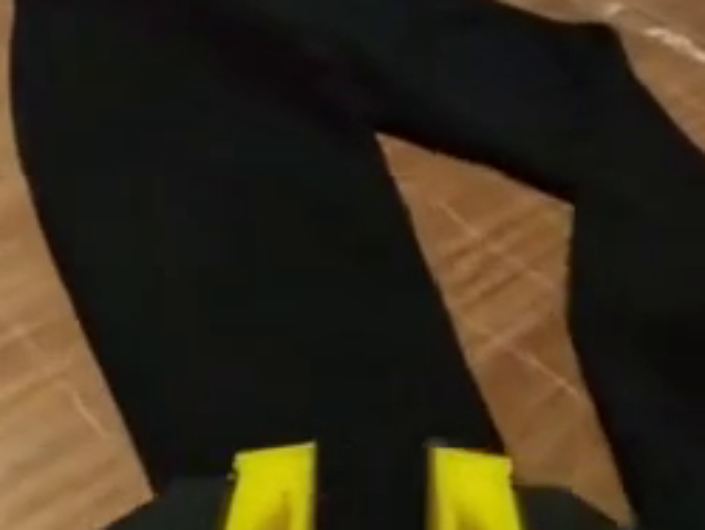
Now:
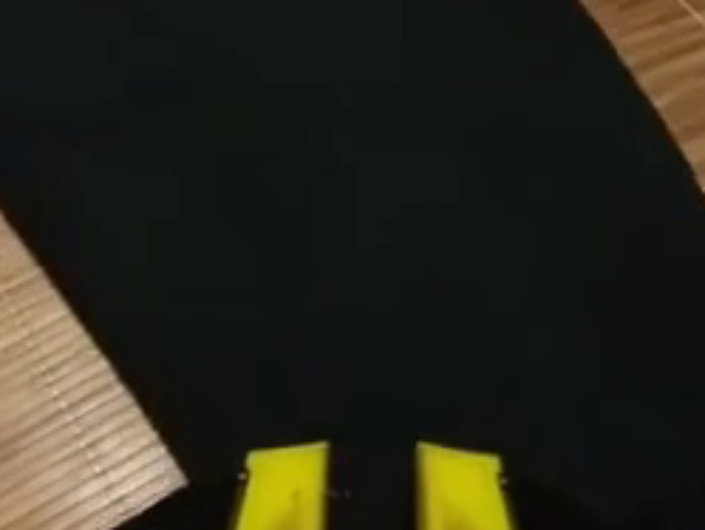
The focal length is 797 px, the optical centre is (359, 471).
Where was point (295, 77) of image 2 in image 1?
[384, 432]
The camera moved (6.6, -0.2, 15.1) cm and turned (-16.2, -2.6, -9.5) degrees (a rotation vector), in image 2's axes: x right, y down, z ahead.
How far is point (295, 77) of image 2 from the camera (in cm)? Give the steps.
In image 1: (384, 432)
Lens distortion: too large to triangulate
Estimated depth ≈ 24.7 cm
